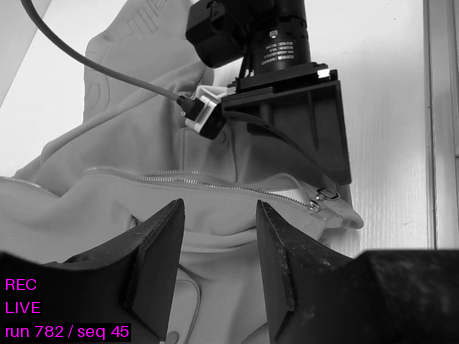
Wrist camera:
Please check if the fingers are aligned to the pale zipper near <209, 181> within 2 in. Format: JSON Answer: {"value": false}
